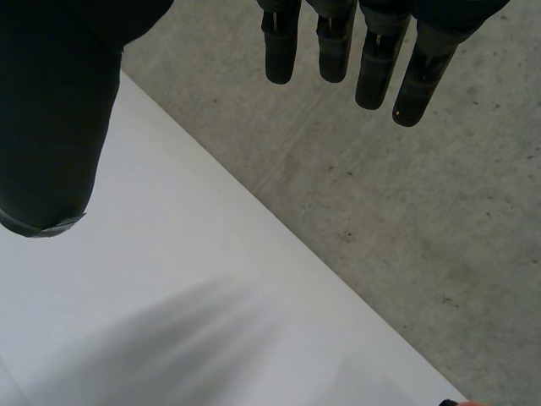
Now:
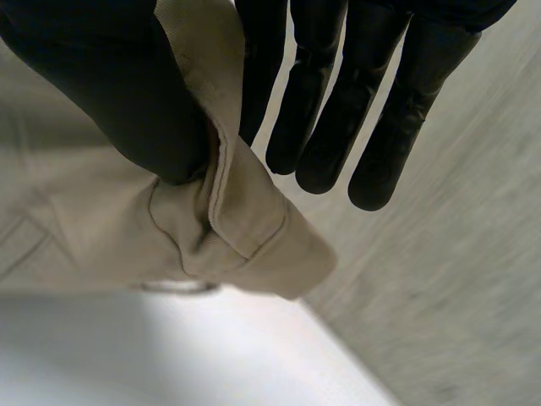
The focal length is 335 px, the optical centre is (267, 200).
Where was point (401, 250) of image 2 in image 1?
[321, 133]
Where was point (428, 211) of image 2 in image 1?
[344, 100]
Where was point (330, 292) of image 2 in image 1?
[263, 171]
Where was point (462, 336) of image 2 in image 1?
[361, 195]
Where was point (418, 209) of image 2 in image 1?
[336, 98]
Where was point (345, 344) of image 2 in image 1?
[274, 212]
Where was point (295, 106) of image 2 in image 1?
moved
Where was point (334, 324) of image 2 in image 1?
[265, 197]
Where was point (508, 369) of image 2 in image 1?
[389, 215]
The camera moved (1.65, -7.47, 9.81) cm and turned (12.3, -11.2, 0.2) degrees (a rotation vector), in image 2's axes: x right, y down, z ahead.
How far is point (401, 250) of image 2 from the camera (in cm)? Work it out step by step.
In image 1: (321, 133)
Lens distortion: small
With the camera's turn undone = (321, 133) rotated by (-12.3, 11.2, -0.2) degrees = (390, 204)
Shift in y = 204 - 250 = -46 px
Pixels from centre = 204 - 200 = 4 px
Depth = (focal length * move down - pixels from centre * move ahead) / shift = (335 * (-7.47) - 4 * 9.81) / (-46) = (-2502.45 - 39.24) / (-46) = -2541.69 / (-46) = 55.3 cm
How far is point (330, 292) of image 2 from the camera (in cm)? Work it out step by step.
In image 1: (263, 171)
Lens distortion: small
With the camera's turn undone = (263, 171) rotated by (-12.3, 11.2, -0.2) degrees = (330, 243)
Shift in y = 243 - 292 = -49 px
Pixels from centre = 243 - 200 = 43 px
Depth = (focal length * move down - pixels from centre * move ahead) / shift = (335 * (-7.47) - 43 * 9.81) / (-49) = (-2502.45 - 421.83) / (-49) = -2924.28 / (-49) = 59.7 cm
